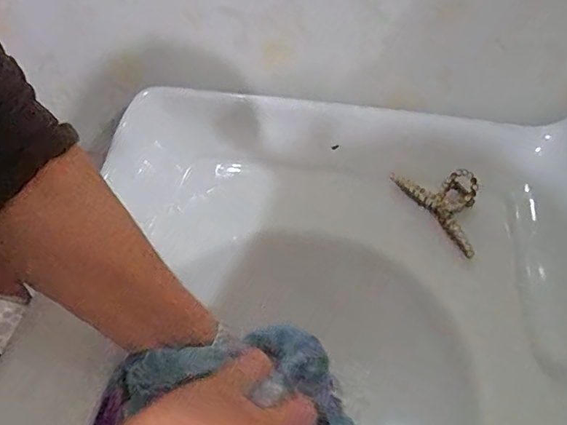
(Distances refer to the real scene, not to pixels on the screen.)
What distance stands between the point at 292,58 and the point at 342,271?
221mm

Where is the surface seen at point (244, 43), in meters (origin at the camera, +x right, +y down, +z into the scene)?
(-0.039, -0.170, 0.506)

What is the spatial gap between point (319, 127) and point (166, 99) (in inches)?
6.46

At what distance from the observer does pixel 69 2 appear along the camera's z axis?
0.511 m

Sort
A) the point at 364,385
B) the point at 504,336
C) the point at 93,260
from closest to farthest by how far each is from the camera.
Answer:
the point at 93,260 < the point at 504,336 < the point at 364,385

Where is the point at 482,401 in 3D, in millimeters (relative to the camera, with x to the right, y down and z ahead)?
(165, 157, 419)

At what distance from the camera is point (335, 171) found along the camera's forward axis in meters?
0.521

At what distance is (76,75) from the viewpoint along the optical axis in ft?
1.845

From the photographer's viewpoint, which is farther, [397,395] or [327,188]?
[327,188]

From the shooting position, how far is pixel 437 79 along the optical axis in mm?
537

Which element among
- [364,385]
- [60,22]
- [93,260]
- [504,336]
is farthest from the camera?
[60,22]

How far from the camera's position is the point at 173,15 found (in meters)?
0.508

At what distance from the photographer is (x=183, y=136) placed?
53.3 centimetres

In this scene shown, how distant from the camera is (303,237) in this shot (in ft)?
1.694

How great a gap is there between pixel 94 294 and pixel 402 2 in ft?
1.173

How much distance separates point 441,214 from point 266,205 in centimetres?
17.4

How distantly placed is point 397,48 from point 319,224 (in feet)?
0.626

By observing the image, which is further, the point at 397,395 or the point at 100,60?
the point at 100,60

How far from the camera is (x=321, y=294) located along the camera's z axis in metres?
0.502

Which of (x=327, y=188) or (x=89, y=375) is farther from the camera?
(x=327, y=188)

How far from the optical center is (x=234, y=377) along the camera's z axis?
0.331 m

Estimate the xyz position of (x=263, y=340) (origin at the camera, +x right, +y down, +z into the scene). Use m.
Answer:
(-0.014, 0.092, 0.362)

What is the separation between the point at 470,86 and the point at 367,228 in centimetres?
20.1
